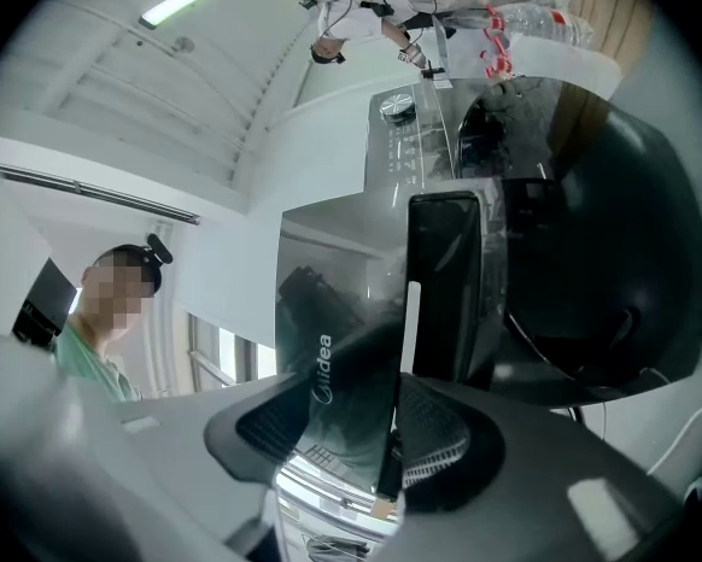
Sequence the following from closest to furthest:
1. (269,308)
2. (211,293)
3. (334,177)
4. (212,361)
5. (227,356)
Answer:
(334,177) → (269,308) → (211,293) → (227,356) → (212,361)

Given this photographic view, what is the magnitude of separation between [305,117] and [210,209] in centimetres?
128.0

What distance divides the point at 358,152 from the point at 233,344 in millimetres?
2385

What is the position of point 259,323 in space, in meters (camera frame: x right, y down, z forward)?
(-0.757, 0.355, 1.398)

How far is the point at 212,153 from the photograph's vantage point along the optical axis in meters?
1.354

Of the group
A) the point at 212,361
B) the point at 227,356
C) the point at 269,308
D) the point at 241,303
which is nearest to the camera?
the point at 269,308

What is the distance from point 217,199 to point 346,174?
3.729 feet

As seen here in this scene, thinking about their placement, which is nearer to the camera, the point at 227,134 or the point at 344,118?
the point at 344,118

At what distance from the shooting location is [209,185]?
3.956ft

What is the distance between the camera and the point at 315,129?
1344mm

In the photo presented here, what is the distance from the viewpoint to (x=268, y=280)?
137.8 cm

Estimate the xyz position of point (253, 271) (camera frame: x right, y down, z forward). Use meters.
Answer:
(-0.837, -0.080, 1.461)

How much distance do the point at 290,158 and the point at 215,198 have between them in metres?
0.747

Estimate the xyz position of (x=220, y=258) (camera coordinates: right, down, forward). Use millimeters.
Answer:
(-1416, -245, 1719)

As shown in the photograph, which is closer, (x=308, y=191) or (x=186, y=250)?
(x=308, y=191)

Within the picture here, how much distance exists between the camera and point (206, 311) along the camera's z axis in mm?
1793

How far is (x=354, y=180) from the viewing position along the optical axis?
1142 mm

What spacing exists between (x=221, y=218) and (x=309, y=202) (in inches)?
43.75

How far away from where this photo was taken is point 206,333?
240.4 centimetres

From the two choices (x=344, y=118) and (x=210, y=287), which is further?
(x=210, y=287)

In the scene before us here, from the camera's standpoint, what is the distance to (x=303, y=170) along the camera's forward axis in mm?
1336

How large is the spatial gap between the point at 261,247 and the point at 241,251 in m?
0.283

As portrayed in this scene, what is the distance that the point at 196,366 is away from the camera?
2.572 metres
